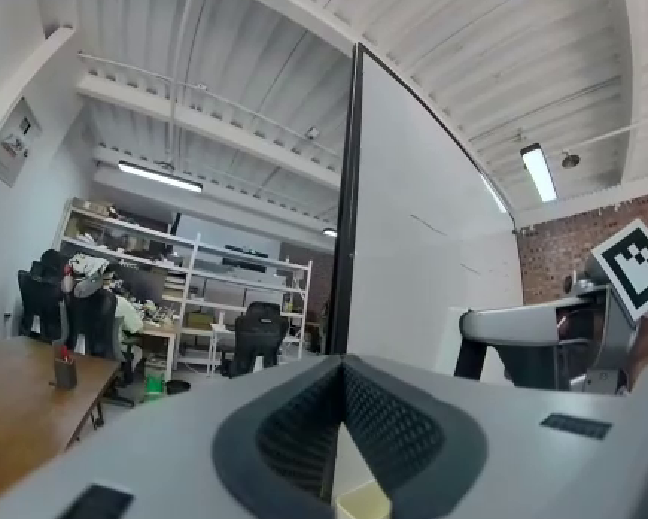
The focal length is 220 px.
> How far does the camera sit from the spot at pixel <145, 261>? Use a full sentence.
Along the camera's viewing axis, the spot at pixel <145, 261> is 3.07 metres out.
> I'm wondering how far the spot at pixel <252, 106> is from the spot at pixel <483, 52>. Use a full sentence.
A straight line from the spot at pixel <483, 52> to the spot at pixel <252, 106> would be 2.34 metres long.
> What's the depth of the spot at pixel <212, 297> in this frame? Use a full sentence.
The distance between the lens and the spot at pixel <212, 297> is 4.88 metres.
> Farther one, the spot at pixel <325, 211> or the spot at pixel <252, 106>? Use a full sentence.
Of the spot at pixel <325, 211> and the spot at pixel <252, 106>, the one with the larger depth is the spot at pixel <325, 211>.
